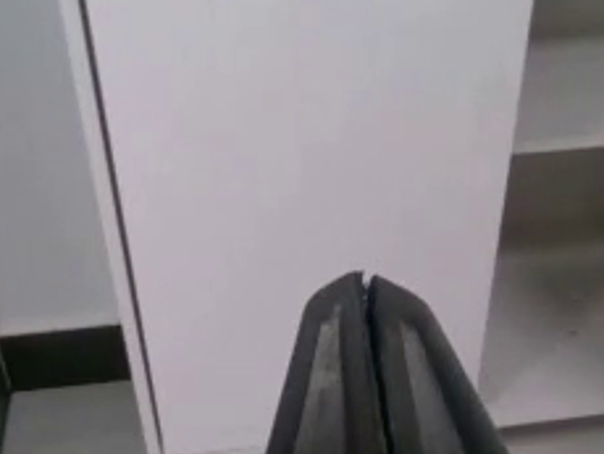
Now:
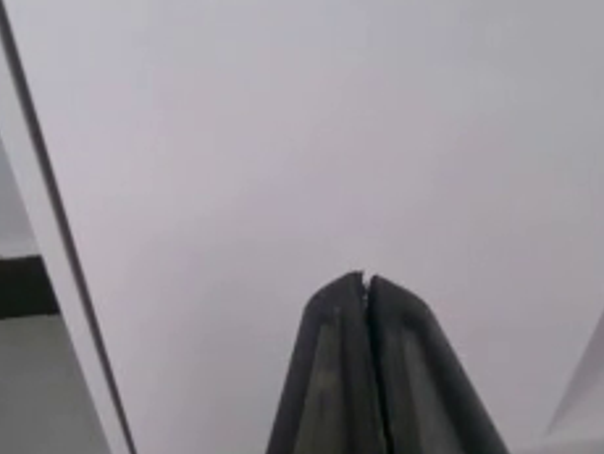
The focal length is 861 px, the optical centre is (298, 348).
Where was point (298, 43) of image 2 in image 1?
[257, 68]
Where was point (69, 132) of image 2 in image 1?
[123, 126]
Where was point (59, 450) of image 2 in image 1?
out of view
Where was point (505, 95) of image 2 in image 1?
[387, 105]
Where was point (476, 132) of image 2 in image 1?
[373, 130]
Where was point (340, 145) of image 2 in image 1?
[288, 139]
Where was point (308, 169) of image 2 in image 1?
[269, 156]
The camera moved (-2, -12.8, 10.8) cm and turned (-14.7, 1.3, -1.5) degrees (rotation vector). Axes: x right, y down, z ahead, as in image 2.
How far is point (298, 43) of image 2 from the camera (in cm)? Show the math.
In image 1: (257, 68)
Lens distortion: small
Corrected for the turn = (257, 68) rotated by (14.7, -1.3, 1.5) degrees = (242, -207)
Disparity in y = -207 − 43 = -250 px
Pixels from centre = -207 − 348 = -555 px
Depth = (focal length × move down − pixels from centre × move ahead) ÷ disparity = (861 × (-12.8) − (-555) × 10.8) ÷ (-250) = (-11020.8 − (-5994)) ÷ (-250) = -5026.8 ÷ (-250) = 20.1 cm
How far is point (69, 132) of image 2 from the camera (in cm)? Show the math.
In image 1: (123, 126)
Lens distortion: small
Corrected for the turn = (123, 126) rotated by (14.7, -1.3, 1.5) degrees = (92, -140)
Disparity in y = -140 − 132 = -272 px
Pixels from centre = -140 − 348 = -488 px
Depth = (focal length × move down − pixels from centre × move ahead) ÷ disparity = (861 × (-12.8) − (-488) × 10.8) ÷ (-272) = (-11020.8 − (-5270.4)) ÷ (-272) = -5750.4 ÷ (-272) = 21.1 cm
